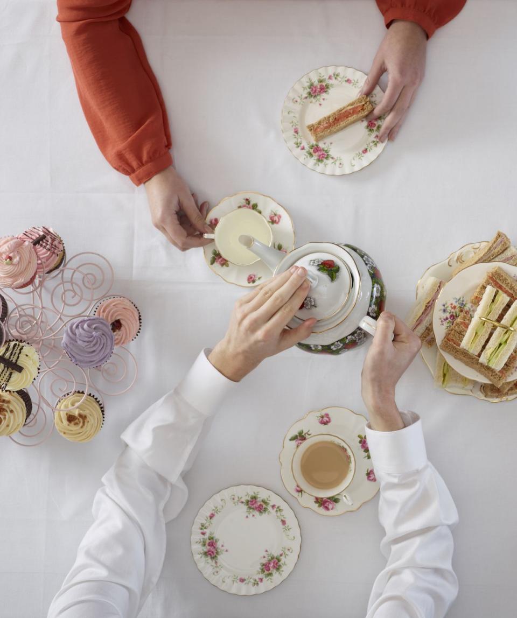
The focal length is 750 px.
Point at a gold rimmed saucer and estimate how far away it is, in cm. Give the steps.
Pixel: (347, 434)
Opposite edges: (320, 410), (343, 513)
Size in the image = √((343 − 320)² + (513 − 410)²) = 106 px
True size ≈ 15.1 cm
Depth = focal length × true size ÷ size in the image = 750 × 15.1 ÷ 106 = 106.8 cm
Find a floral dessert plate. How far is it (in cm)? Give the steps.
Pixel: (246, 539)
Opposite edges: (191, 533), (299, 546)
Size in the image = √((299 − 191)² + (546 − 533)²) = 109 px
True size ≈ 15.5 cm
Depth = focal length × true size ÷ size in the image = 750 × 15.5 ÷ 109 = 106.7 cm
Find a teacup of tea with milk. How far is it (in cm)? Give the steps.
Pixel: (324, 466)
Opposite edges: (307, 439), (348, 504)
Size in the image = √((348 − 307)² + (504 − 439)²) = 77 px
True size ≈ 10.9 cm
Depth = focal length × true size ÷ size in the image = 750 × 10.9 ÷ 77 = 106.2 cm
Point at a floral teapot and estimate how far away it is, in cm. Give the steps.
Pixel: (332, 292)
Opposite edges: (245, 234), (372, 334)
Size in the image = √((372 − 245)² + (334 − 234)²) = 162 px
True size ≈ 19.5 cm
Depth = focal length × true size ÷ size in the image = 750 × 19.5 ÷ 162 = 90.3 cm
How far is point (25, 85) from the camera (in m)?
1.162
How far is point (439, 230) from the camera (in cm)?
109.4
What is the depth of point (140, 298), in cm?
113.0
